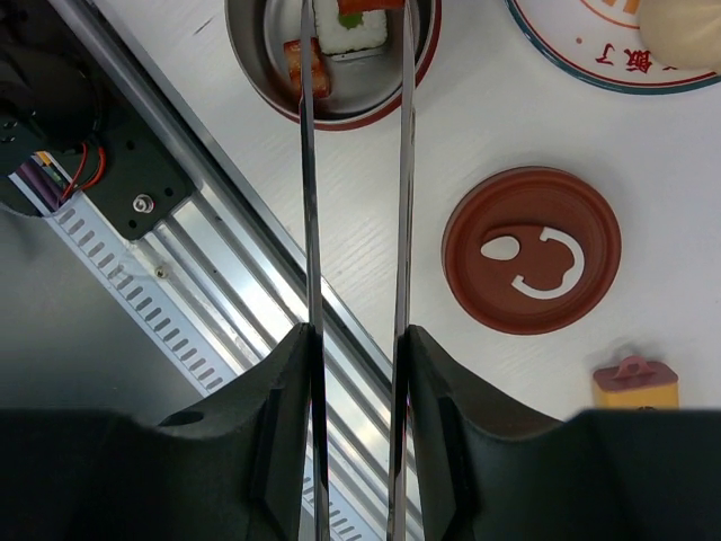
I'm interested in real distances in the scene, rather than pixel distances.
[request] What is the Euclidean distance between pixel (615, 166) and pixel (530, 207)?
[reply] Somewhere around 6.2 cm.
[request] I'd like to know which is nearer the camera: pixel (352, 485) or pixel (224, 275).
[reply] I'd say pixel (224, 275).
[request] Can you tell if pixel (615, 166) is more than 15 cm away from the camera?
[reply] Yep.
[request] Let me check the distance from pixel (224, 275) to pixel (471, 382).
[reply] Straight line: 28.1 cm.
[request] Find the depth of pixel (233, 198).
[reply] 32.3 cm from the camera.
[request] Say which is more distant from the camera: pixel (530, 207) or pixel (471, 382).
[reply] That would be pixel (530, 207).
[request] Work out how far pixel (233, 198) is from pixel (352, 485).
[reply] I'd say 26.8 cm.
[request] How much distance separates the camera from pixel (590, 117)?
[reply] 27.6 cm from the camera.
